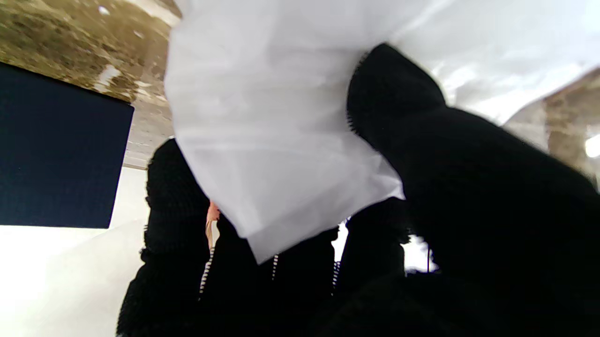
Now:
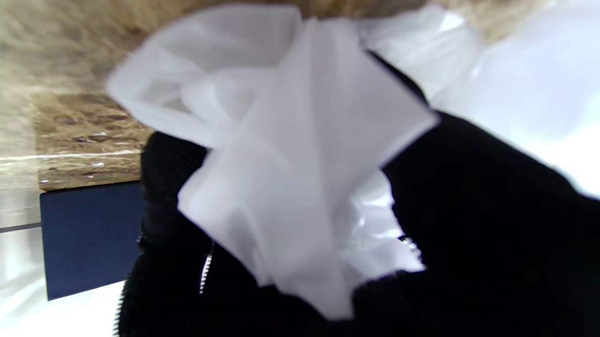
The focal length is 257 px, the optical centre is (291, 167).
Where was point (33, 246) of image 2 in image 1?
out of view
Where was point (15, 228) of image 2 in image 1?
out of view
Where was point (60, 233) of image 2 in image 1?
out of view
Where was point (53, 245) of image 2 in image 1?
out of view
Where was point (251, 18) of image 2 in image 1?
out of view
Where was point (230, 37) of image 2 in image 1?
out of view
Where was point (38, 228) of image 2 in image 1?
out of view
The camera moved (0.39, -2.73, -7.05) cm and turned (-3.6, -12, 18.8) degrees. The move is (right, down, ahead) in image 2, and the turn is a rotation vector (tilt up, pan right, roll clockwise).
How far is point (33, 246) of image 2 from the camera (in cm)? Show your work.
Match in image 1: out of view, so can't triangulate
Depth ≈ 42.5 cm
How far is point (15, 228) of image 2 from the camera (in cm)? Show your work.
Match in image 1: out of view, so can't triangulate
Depth ≈ 41.2 cm
